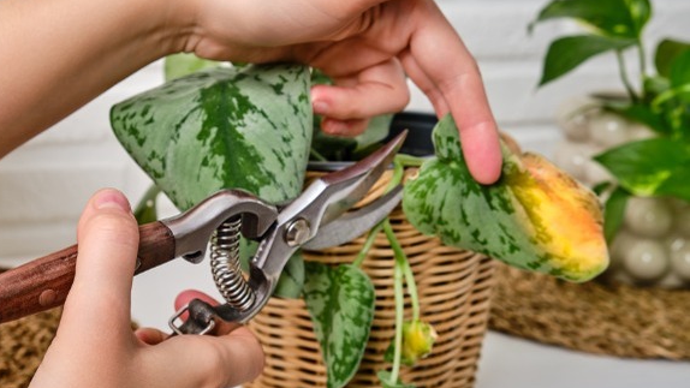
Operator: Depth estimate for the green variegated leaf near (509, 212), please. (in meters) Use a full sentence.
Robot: The green variegated leaf near (509, 212) appears at a camera distance of 0.645 meters.
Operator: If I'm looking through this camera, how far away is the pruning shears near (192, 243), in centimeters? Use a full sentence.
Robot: The pruning shears near (192, 243) is at a depth of 57.5 centimeters.
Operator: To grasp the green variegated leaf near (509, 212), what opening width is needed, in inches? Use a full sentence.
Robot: Measured across, the green variegated leaf near (509, 212) comes to 1.8 inches.
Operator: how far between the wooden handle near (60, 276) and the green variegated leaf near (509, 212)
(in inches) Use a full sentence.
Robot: The wooden handle near (60, 276) and the green variegated leaf near (509, 212) are 8.1 inches apart.
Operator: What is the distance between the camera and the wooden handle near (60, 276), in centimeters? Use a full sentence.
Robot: In this image, the depth of the wooden handle near (60, 276) is roughly 54.9 centimeters.
